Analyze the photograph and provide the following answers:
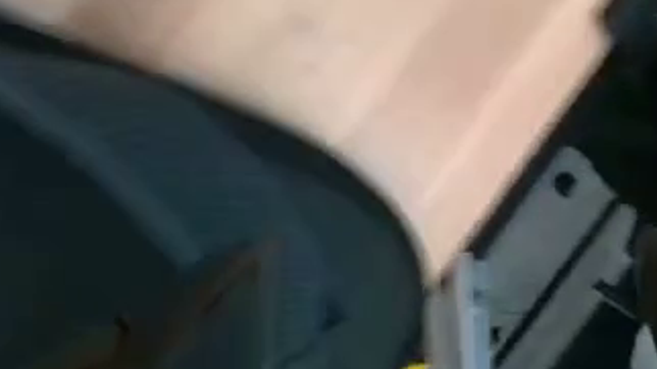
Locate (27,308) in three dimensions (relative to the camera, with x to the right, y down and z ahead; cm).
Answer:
(-7.1, 2.9, 16.7)

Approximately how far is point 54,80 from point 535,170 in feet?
0.71

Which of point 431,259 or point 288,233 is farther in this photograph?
point 431,259

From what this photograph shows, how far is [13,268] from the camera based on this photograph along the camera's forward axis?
161mm

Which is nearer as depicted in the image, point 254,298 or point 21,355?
point 254,298

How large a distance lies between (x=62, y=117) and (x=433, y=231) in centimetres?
17.8

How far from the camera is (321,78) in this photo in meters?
0.21

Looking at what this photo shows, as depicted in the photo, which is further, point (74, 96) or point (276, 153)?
point (276, 153)

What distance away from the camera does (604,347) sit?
2.03 meters

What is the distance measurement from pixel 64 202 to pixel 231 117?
0.171 ft

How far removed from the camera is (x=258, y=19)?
18.6 centimetres

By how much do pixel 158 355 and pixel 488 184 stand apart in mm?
222

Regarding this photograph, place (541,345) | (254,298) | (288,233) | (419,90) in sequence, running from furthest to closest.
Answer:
(541,345)
(419,90)
(288,233)
(254,298)

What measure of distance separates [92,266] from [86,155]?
0.201 ft

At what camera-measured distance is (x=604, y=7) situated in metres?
0.26

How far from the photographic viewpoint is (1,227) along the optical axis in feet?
0.51

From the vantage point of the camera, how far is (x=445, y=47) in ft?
0.75

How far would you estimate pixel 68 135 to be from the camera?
4.51 inches

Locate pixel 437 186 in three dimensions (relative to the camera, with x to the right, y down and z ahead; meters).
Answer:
(0.043, 0.001, 0.257)

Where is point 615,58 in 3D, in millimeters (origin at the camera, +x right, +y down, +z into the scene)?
(126, -55, 276)

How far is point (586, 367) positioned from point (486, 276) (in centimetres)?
200.1

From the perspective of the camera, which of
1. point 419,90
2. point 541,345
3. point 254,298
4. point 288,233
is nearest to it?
point 254,298

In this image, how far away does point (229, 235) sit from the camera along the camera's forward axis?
13.2 centimetres
